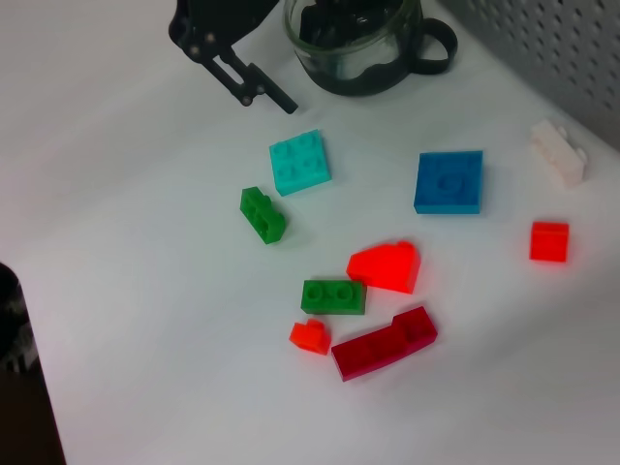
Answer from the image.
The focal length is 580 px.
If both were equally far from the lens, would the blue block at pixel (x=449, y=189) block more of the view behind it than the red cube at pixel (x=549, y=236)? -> yes
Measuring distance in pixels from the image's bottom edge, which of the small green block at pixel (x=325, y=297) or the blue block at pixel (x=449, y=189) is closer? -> the small green block
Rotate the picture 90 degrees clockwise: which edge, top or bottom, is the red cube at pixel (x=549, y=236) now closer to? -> bottom
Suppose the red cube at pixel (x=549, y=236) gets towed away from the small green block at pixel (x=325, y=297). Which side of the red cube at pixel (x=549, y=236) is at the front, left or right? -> right
